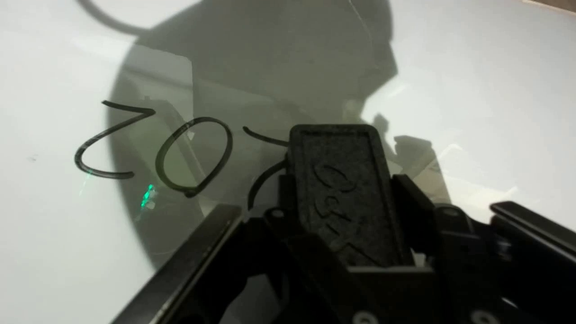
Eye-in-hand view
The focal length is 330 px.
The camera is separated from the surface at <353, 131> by 18.7 centimetres.
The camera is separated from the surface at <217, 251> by 10.0 centimetres.
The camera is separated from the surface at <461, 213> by 12.5 centimetres.
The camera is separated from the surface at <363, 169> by 17.0 centimetres.
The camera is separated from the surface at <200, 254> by 9.8 centimetres.
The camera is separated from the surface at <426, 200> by 13.7 centimetres.
